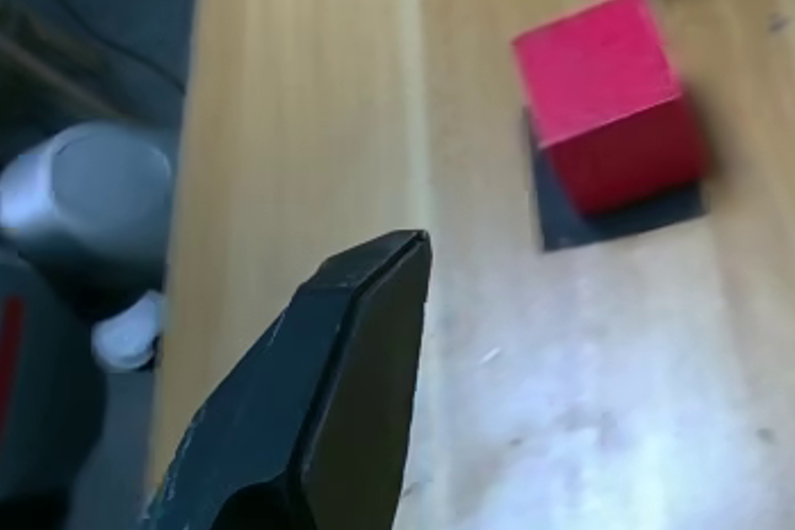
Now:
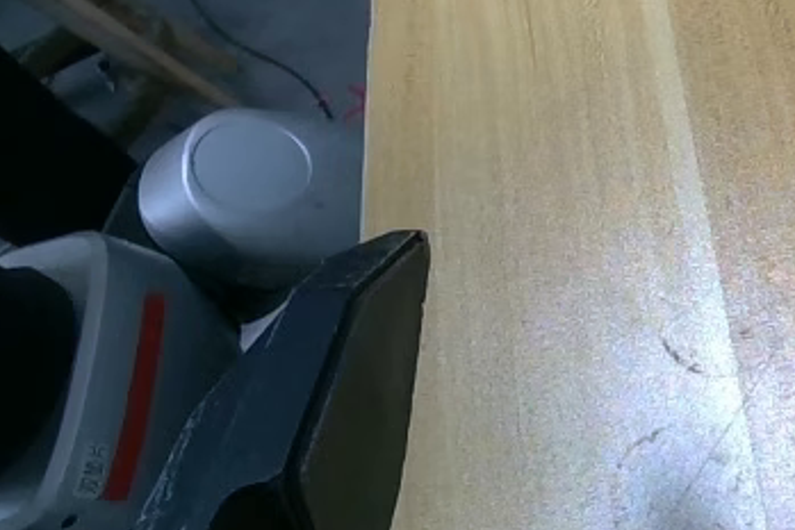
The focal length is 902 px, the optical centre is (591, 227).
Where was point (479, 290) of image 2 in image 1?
[262, 292]
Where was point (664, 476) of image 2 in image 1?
hidden
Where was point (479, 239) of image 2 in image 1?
[265, 253]
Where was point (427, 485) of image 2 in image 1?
hidden
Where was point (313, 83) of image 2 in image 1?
[181, 81]
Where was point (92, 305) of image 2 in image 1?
out of view
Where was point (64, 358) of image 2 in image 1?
out of view
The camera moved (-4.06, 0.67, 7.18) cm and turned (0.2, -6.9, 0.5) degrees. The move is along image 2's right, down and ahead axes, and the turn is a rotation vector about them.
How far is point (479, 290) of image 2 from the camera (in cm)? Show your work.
Same point in image 1: (262, 292)
Lens distortion: small
With the camera's turn undone = (262, 292) rotated by (-0.2, 6.9, -0.5) degrees = (381, 295)
Shift in x = 381 − 479 = -98 px
Pixels from centre = 381 − 591 = -210 px
Depth = (focal length × move right − pixels from centre × move ahead) / shift = (902 × (-4.06) − (-210) × 7.18) / (-98) = (-3662.12 − (-1507.8)) / (-98) = -2154.32 / (-98) = 22.0 cm
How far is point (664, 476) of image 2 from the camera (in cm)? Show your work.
Same point in image 1: hidden, so can't triangulate
Estimated depth ≈ 17.7 cm
